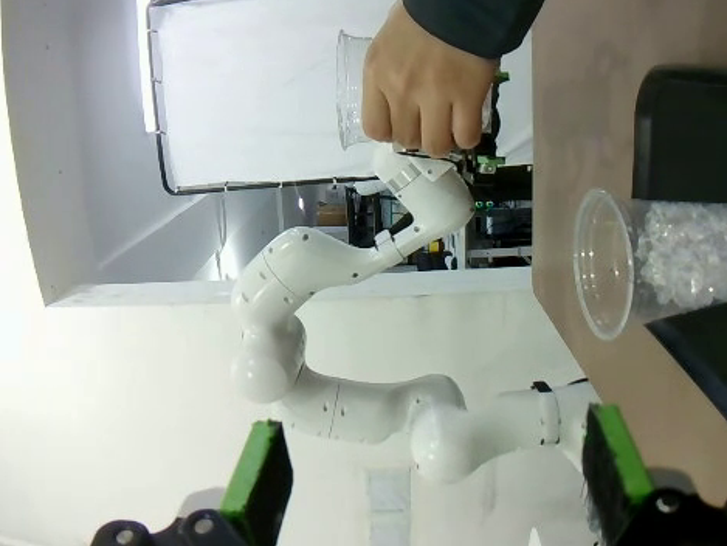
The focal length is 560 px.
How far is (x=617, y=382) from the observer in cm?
63.6

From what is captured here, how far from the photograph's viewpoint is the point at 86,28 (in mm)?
2440

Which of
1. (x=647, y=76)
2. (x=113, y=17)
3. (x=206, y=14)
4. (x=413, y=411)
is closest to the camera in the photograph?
(x=647, y=76)

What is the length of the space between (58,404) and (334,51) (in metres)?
2.037

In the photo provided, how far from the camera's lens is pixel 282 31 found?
7.542 ft

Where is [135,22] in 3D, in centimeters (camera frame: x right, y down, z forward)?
(-140.6, -150.2, 294.4)

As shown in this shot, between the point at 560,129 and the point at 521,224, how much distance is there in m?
2.335

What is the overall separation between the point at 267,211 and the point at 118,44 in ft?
11.881

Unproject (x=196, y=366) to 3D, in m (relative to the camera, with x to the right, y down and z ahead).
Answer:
(-0.681, 0.382, 2.165)

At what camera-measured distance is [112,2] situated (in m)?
2.645

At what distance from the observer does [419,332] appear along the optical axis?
201.0 centimetres

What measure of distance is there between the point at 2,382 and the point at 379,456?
1.822 m

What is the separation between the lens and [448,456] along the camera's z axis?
2.775ft

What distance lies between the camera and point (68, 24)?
2.279 m

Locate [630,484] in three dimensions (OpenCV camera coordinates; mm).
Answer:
(52, 43, 96)

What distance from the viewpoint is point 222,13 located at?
2296 mm

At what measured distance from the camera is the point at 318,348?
2048mm

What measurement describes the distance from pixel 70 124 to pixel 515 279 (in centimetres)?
216.8

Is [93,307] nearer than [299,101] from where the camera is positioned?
Yes

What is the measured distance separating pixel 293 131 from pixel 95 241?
1204 mm

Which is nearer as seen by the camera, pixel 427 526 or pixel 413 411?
pixel 413 411

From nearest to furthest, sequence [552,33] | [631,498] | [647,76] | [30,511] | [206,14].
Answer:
[631,498]
[647,76]
[552,33]
[206,14]
[30,511]

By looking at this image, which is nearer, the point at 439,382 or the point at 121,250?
the point at 439,382
